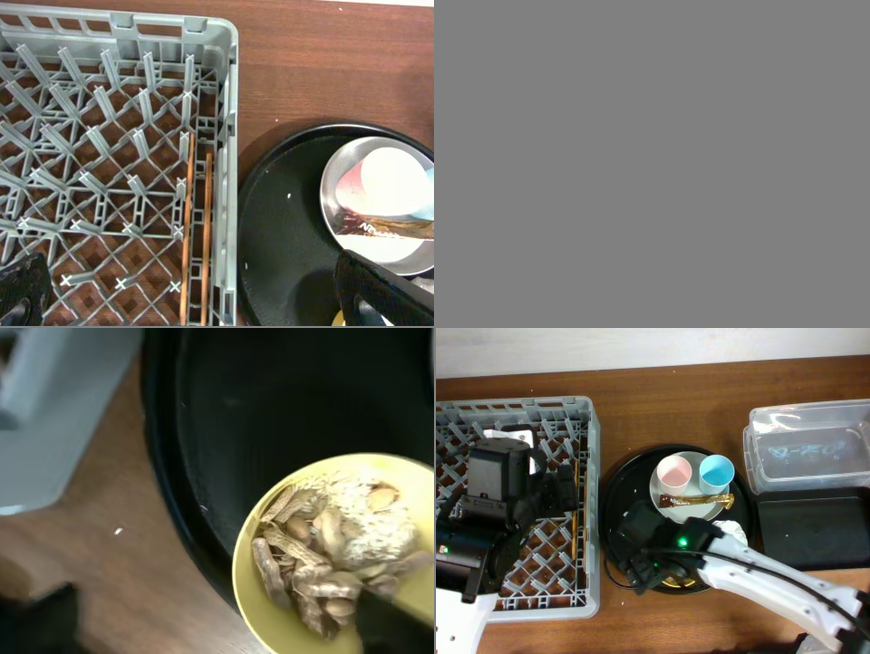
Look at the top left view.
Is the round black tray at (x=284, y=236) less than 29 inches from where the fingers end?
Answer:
yes
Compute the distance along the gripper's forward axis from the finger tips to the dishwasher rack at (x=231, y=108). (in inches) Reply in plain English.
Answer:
The approach depth from the fingertips to the dishwasher rack at (x=231, y=108) is about 10.4 inches.
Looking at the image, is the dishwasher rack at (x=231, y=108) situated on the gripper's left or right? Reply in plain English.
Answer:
The lateral correction needed for the dishwasher rack at (x=231, y=108) is to the right.
